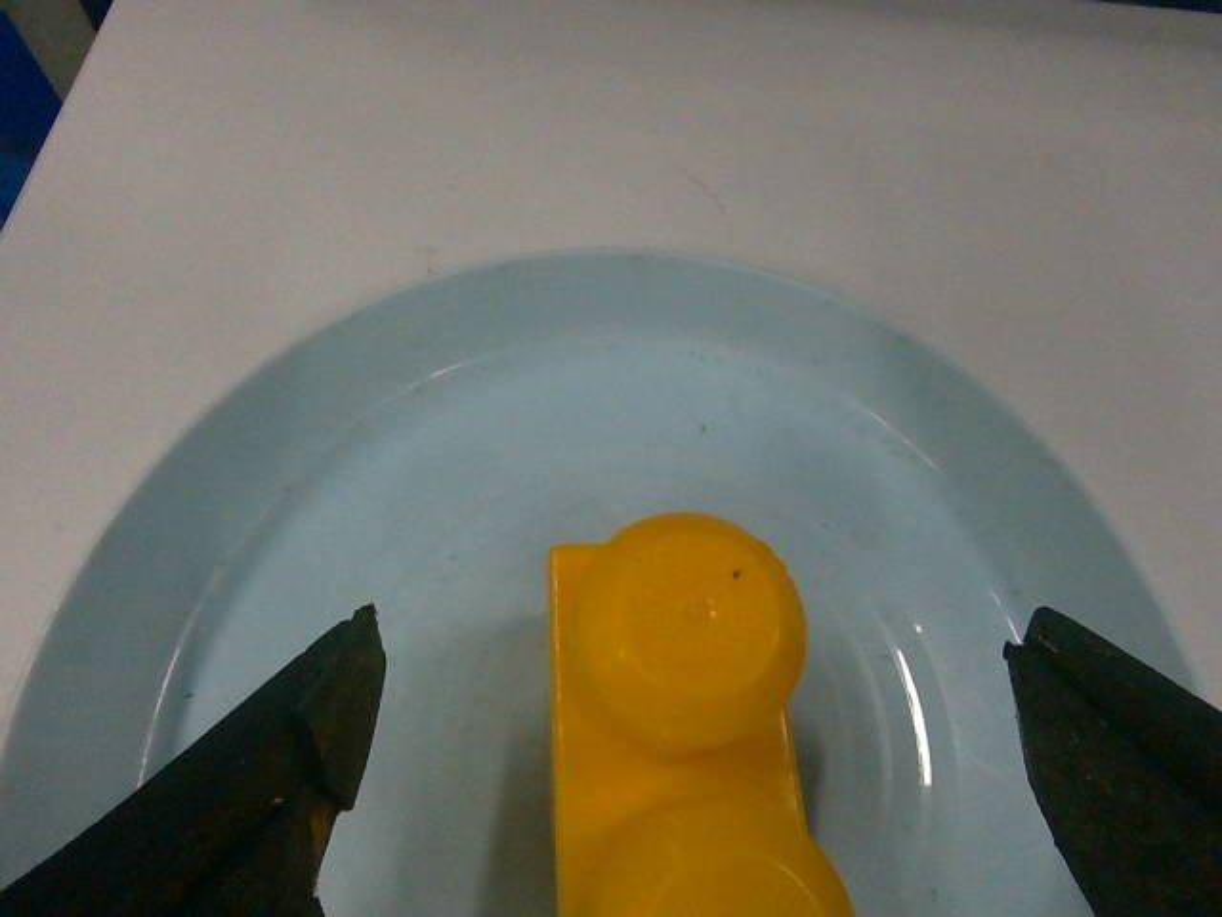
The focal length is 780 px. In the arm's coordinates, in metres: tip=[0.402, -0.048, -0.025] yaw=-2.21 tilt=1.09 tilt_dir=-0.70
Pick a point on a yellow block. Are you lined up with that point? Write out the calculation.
Yellow block: pixel (678, 763)
Spot straight below the gripper: (692, 653)
Error right in the picture ≈ -0.003 m
Error up in the picture ≈ -0.014 m
Picture right, in the arm's axes = (cos(yaw), sin(yaw)) = (cos(-2.21), sin(-2.21)) = (-0.597, -0.803)
Picture up, in the arm's axes = (-sin(yaw), cos(yaw)) = (0.803, -0.597)
Move = error right · picture right + error up · picture up = -0.003 · (-0.597, -0.803) + (-0.014) · (0.803, -0.597) = (-0.009, 0.011) m
New position = tip + move = (0.402, -0.048) + (-0.009, 0.011) = (0.393, -0.037) m
Distance to move = √((-0.009)² + 0.011²) = 0.014 m
Lined up (within 0.02 m)? 0.014 < 0.02, so yes
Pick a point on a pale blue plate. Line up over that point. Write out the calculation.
Pale blue plate: pixel (573, 381)
Spot straight below the gripper: (692, 653)
Error right in the picture ≈ -0.016 m
Error up in the picture ≈ 0.068 m
Picture right, in the arm's axes = (cos(yaw), sin(yaw)) = (cos(-2.21), sin(-2.21)) = (-0.597, -0.803)
Picture up, in the arm's axes = (-sin(yaw), cos(yaw)) = (0.803, -0.597)
Move = error right · picture right + error up · picture up = -0.016 · (-0.597, -0.803) + 0.068 · (0.803, -0.597) = (0.064, -0.028) m
New position = tip + move = (0.402, -0.048) + (0.064, -0.028) = (0.466, -0.076) m
Distance to move = √(0.064² + (-0.028)²) = 0.070 m
Already lined up (within 0.02 m)? 0.070 ≥ 0.02, so no
